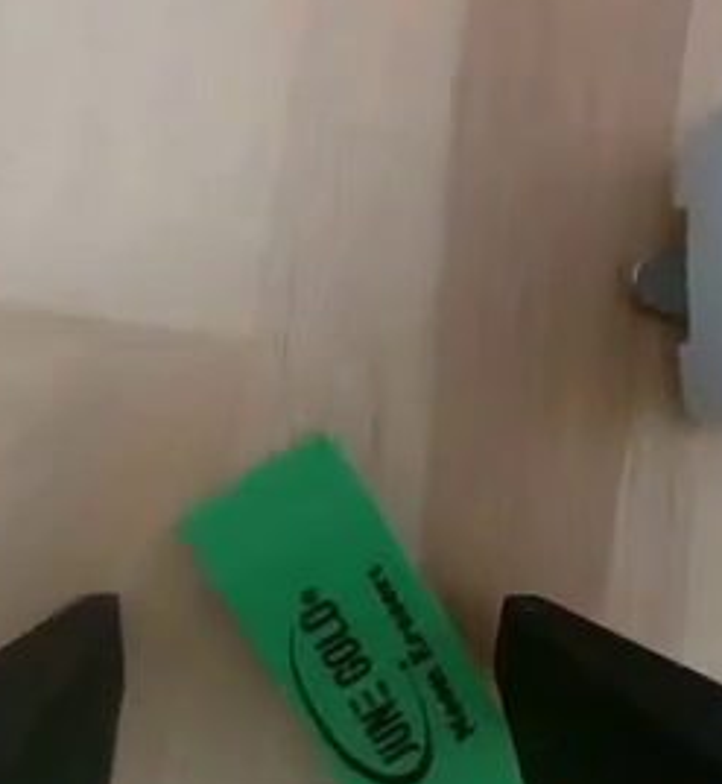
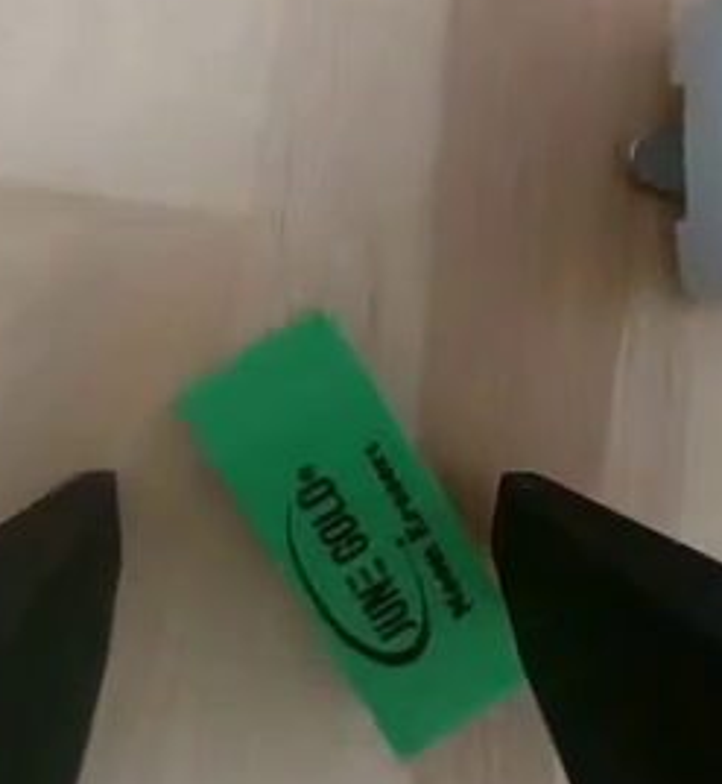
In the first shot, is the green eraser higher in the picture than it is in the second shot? no
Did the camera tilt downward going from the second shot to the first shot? no
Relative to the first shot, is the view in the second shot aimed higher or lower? lower
